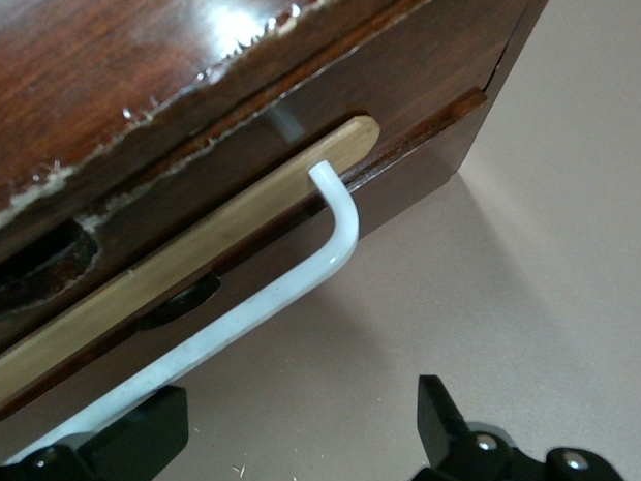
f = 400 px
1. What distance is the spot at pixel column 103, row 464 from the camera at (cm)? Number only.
9.9
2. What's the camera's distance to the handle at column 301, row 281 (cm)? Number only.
12.2
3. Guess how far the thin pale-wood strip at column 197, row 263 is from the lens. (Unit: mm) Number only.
142
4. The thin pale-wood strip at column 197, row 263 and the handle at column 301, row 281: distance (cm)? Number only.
4.3
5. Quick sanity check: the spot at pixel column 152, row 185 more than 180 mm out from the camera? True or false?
False
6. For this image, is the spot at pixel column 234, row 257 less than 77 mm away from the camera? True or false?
False
